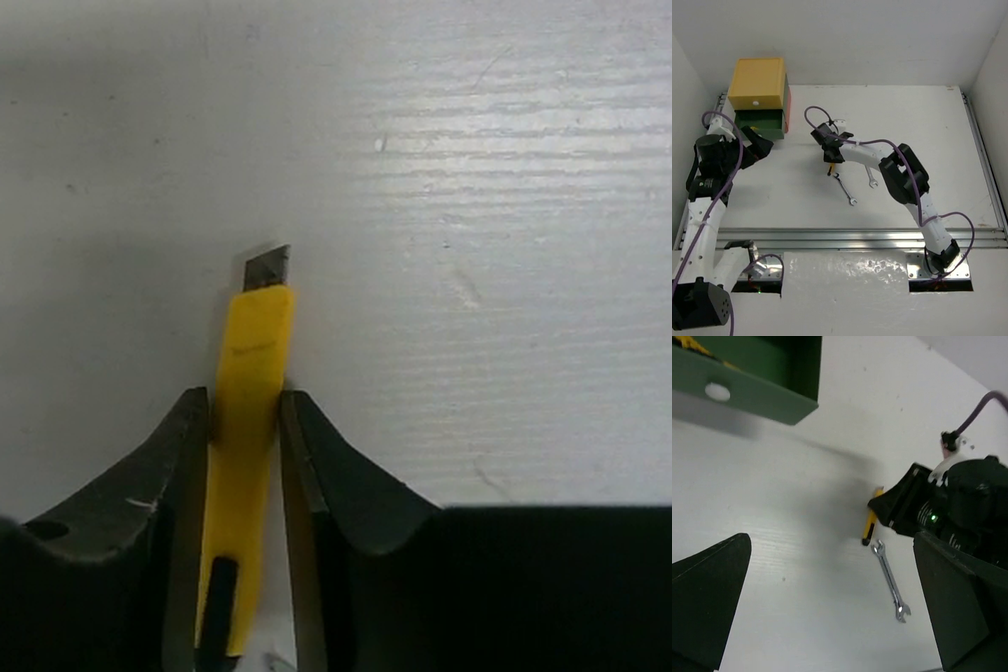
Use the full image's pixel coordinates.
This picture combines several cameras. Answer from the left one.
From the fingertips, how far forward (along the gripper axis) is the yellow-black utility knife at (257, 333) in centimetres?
around 1.0 centimeters
